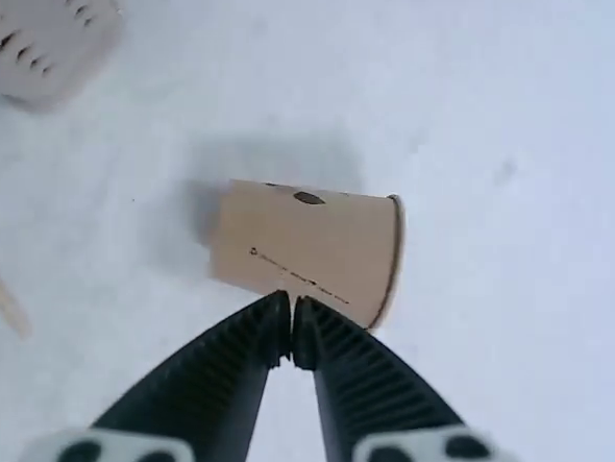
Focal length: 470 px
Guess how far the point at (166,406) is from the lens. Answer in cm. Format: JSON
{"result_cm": 8.8}
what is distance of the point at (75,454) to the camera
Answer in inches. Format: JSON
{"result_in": 2.9}
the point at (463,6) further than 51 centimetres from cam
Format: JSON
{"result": false}
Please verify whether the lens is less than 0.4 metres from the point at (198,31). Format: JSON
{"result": true}
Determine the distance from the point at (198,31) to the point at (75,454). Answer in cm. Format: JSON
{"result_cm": 22.2}
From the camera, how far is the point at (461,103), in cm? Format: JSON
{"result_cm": 29.0}
